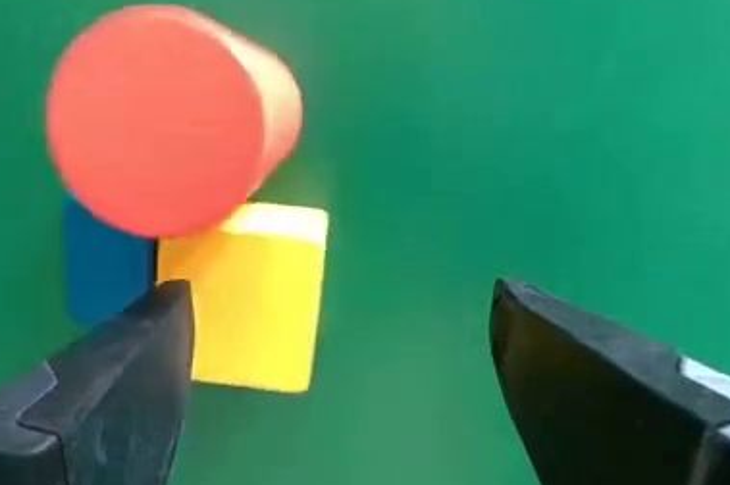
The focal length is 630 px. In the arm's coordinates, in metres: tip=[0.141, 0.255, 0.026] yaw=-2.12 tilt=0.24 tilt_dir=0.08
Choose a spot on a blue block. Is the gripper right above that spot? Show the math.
Blue block: pixel (108, 255)
Going straight down, the gripper lands at: (359, 258)
Error right in the picture ≈ -0.054 m
Error up in the picture ≈ 0.001 m
Picture right, in the arm's axes = (cos(yaw), sin(yaw)) = (cos(-2.12), sin(-2.12)) = (-0.522, -0.853)
Picture up, in the arm's axes = (-sin(yaw), cos(yaw)) = (0.853, -0.522)
Move = error right * picture right + error up * picture up = -0.054 * (-0.522, -0.853) + 0.001 * (0.853, -0.522) = (0.029, 0.046) m
Goal = tip + move = (0.141, 0.255) + (0.029, 0.046) = (0.170, 0.301) m
Distance to move = sqrt(0.029^2 + 0.046^2) = 0.054 m
Lined up (within 0.02 m)? 0.054 >= 0.02, so no
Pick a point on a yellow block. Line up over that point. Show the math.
Yellow block: pixel (249, 262)
Going straight down, the gripper lands at: (359, 258)
Error right in the picture ≈ -0.018 m
Error up in the picture ≈ 0.007 m
Picture right, in the arm's axes = (cos(yaw), sin(yaw)) = (cos(-2.12), sin(-2.12)) = (-0.522, -0.853)
Picture up, in the arm's axes = (-sin(yaw), cos(yaw)) = (0.853, -0.522)
Move = error right * picture right + error up * picture up = -0.018 * (-0.522, -0.853) + 0.007 * (0.853, -0.522) = (0.015, 0.012) m
Goal = tip + move = (0.141, 0.255) + (0.015, 0.012) = (0.156, 0.267) m
Distance to move = sqrt(0.015^2 + 0.012^2) = 0.019 m
Lined up before moving (within 0.02 m)? 0.019 < 0.02, so yes
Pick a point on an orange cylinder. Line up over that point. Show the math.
Orange cylinder: pixel (172, 101)
Going straight down, the gripper lands at: (359, 258)
Error right in the picture ≈ -0.022 m
Error up in the picture ≈ 0.036 m
Picture right, in the arm's axes = (cos(yaw), sin(yaw)) = (cos(-2.12), sin(-2.12)) = (-0.522, -0.853)
Picture up, in the arm's axes = (-sin(yaw), cos(yaw)) = (0.853, -0.522)
Move = error right * picture right + error up * picture up = -0.022 * (-0.522, -0.853) + 0.036 * (0.853, -0.522) = (0.042, 0.000) m
Goal = tip + move = (0.141, 0.255) + (0.042, 0.000) = (0.183, 0.255) m
Distance to move = sqrt(0.042^2 + 0.000^2) = 0.042 m
Lined up before moving (within 0.02 m)? 0.042 >= 0.02, so no
